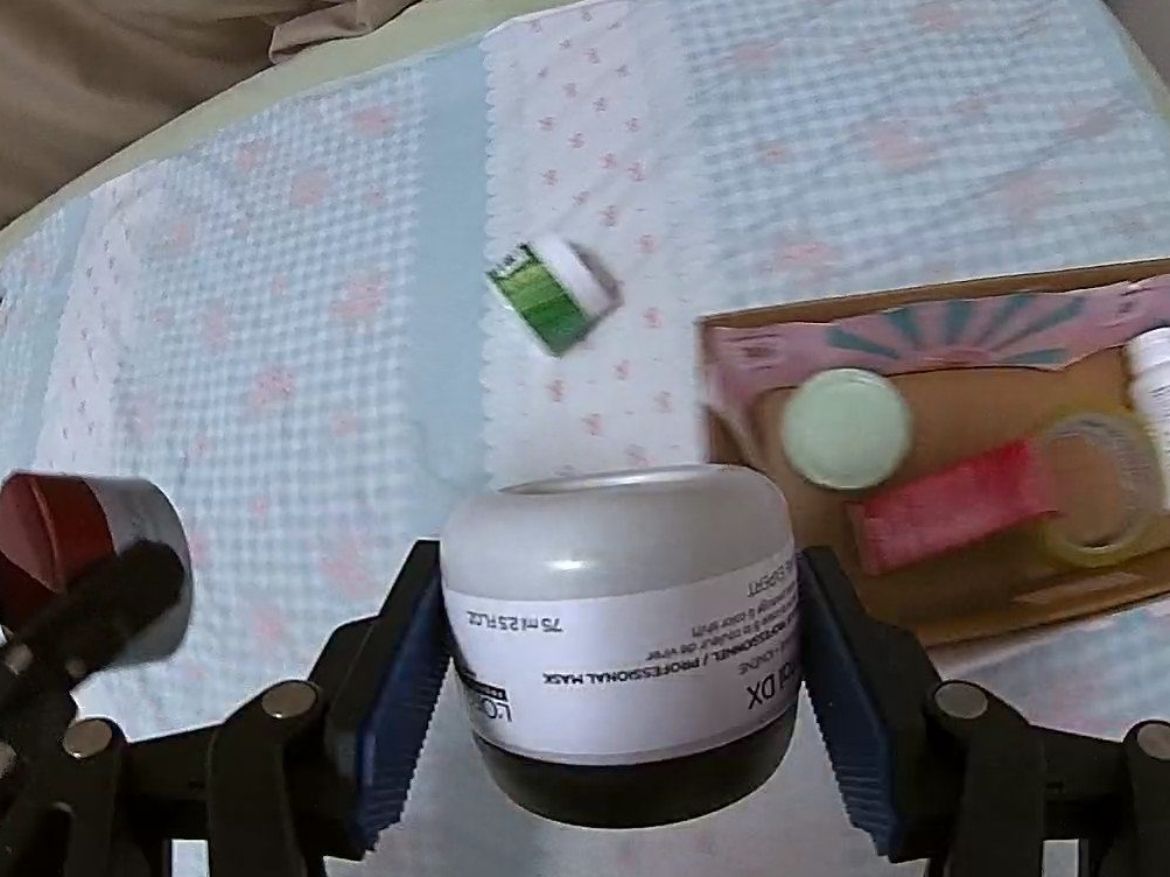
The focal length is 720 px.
Q: What is the depth value of the tape roll? Roughly is fine.
A: 349 mm
Q: Does this frame include the lid?
A: yes
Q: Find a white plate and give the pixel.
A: There isn't a white plate in this view.
